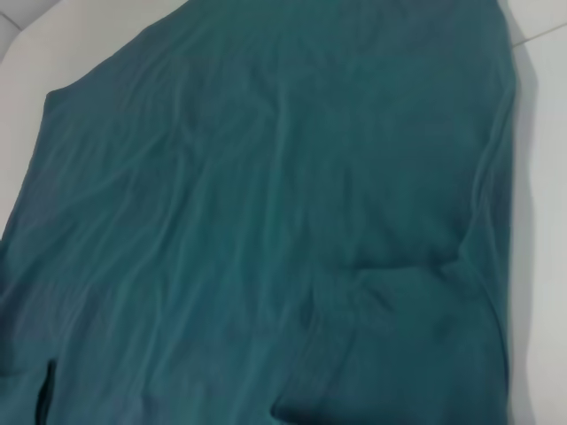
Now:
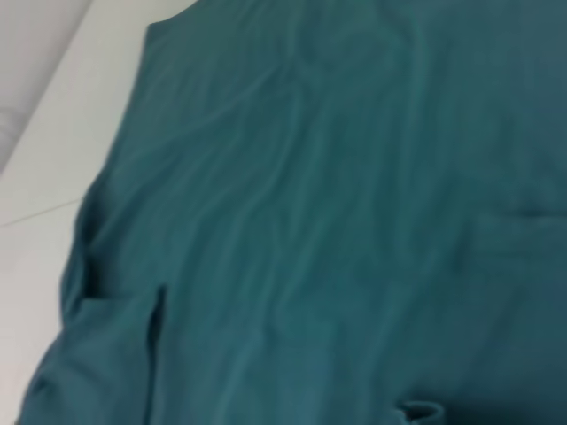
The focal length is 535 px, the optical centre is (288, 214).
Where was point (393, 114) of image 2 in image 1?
[260, 178]
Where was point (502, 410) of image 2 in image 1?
out of view
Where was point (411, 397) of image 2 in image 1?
out of view
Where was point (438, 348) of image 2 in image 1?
[289, 401]
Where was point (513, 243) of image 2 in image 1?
[349, 295]
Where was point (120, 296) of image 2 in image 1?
[13, 373]
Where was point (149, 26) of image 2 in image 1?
[48, 94]
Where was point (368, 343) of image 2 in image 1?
[233, 401]
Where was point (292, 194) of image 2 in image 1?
[173, 258]
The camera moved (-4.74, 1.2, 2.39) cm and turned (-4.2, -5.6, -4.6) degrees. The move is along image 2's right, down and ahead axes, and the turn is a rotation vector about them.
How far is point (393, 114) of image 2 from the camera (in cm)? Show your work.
In image 1: (260, 178)
Lens distortion: small
Corrected for the turn = (260, 178) rotated by (4.2, 5.6, 4.6) degrees = (317, 138)
Disparity in x = 317 - 393 = -76 px
Pixels from centre = 317 - 288 = 29 px
Depth = (focal length · move right - pixels from centre · move ahead) / disparity = (535 · (-4.74) - 29 · 2.39) / (-76) = (-2535.9 - 69.31) / (-76) = -2605.21 / (-76) = 34.3 cm
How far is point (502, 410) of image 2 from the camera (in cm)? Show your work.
In image 1: out of view, so can't triangulate
Depth by eye ≈ 21.4 cm
